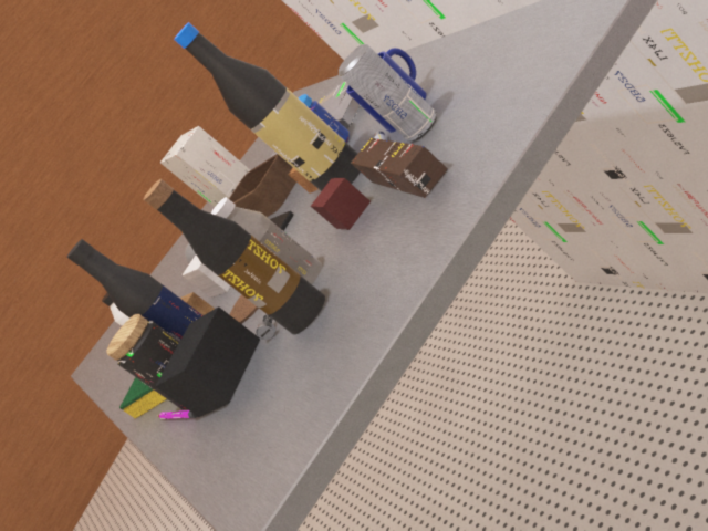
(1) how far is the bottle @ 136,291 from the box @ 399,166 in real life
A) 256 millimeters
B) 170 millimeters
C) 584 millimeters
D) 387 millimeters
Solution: D) 387 millimeters
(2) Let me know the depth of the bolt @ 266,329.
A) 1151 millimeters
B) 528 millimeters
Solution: A) 1151 millimeters
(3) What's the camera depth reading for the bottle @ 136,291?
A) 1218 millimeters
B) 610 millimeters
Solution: A) 1218 millimeters
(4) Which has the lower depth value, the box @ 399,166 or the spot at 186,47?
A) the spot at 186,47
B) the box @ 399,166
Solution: B) the box @ 399,166
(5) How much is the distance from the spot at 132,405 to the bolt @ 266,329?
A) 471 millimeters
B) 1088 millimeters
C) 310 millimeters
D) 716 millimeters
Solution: C) 310 millimeters
